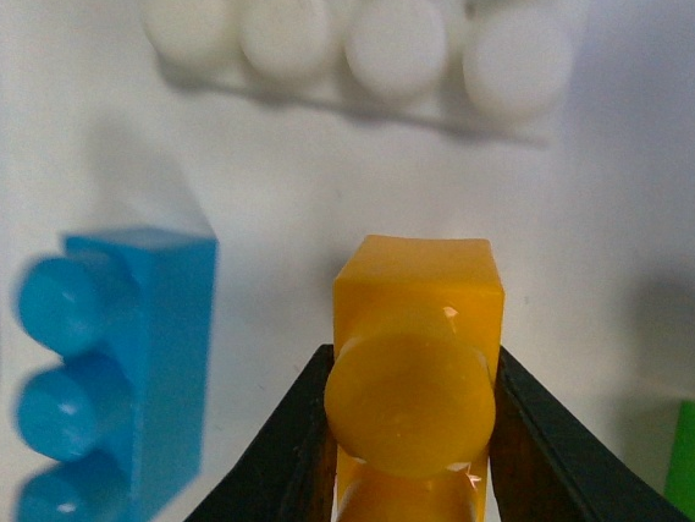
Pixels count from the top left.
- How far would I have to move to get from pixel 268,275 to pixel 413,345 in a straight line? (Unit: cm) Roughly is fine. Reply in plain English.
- In the real scene, pixel 268,275 and pixel 413,345 are separated by 11cm, point to point.
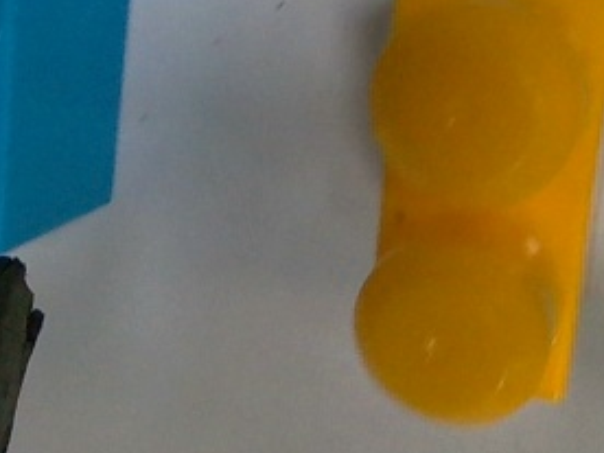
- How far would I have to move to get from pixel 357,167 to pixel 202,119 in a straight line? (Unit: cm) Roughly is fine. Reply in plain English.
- In the real scene, pixel 357,167 and pixel 202,119 are separated by 4cm, point to point.
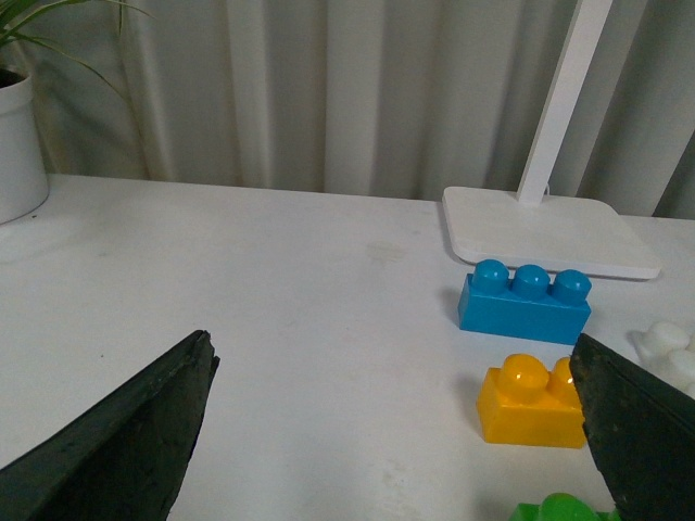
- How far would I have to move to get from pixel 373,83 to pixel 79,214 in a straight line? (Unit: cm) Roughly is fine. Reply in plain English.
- In the real scene, pixel 373,83 and pixel 79,214 are separated by 38cm, point to point.
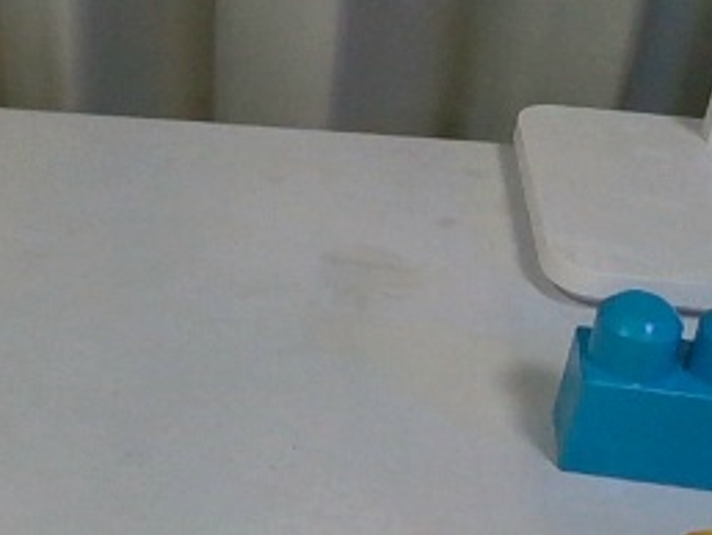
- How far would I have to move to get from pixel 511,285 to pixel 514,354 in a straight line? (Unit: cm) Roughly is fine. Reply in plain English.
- In the real scene, pixel 511,285 and pixel 514,354 are separated by 5cm, point to point.
